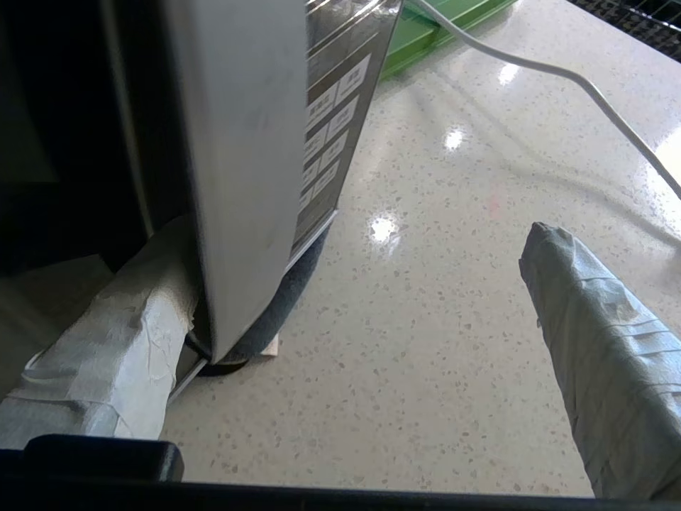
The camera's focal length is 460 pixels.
The distance from the camera to the surface at (322, 389) is 0.260 metres.
Between the surface at (386, 284) and the surface at (528, 196), the lens is nearest to the surface at (386, 284).
The surface at (322, 389) and the surface at (528, 196) are 0.233 metres apart.
Of the surface at (445, 296) and the surface at (414, 40), the one sitting further away is the surface at (414, 40).
From where the picture was taken, the surface at (327, 177) is about 0.212 metres away.
The depth of the surface at (279, 360) is 0.262 metres.
